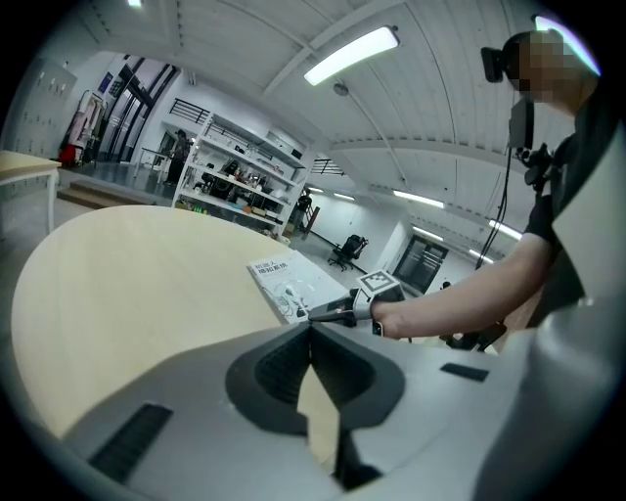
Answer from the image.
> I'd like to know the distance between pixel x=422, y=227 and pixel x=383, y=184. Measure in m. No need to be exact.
2.30 m
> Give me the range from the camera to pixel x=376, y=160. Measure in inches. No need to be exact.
Depth: 118 in.
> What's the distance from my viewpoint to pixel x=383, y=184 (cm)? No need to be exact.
Approximately 395 cm.
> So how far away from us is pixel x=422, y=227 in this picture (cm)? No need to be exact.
About 467 cm.
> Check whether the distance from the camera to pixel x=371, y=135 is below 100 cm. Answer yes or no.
No
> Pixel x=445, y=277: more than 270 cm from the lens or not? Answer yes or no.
Yes
